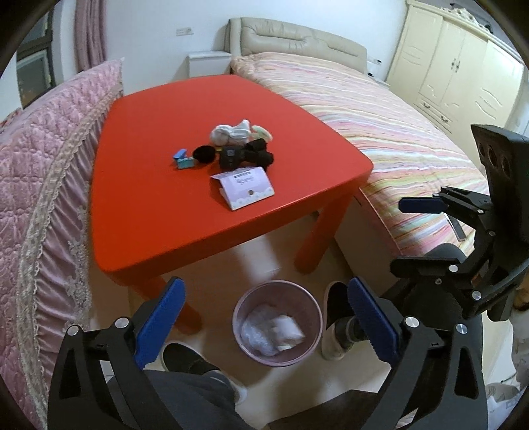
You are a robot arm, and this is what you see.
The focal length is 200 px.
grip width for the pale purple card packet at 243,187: 6.8 cm.
